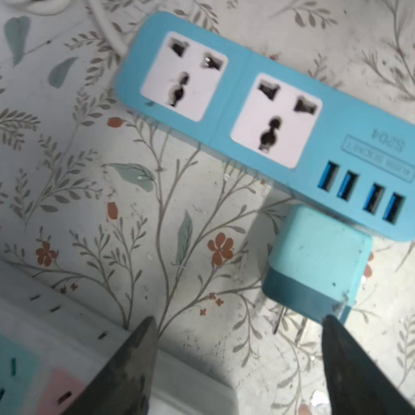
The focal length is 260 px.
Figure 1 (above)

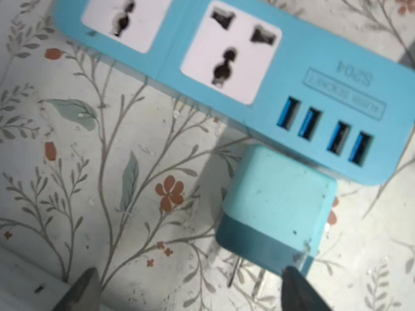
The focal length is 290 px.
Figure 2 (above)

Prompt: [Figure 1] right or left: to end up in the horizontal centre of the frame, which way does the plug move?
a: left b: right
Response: a

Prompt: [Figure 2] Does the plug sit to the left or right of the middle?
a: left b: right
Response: b

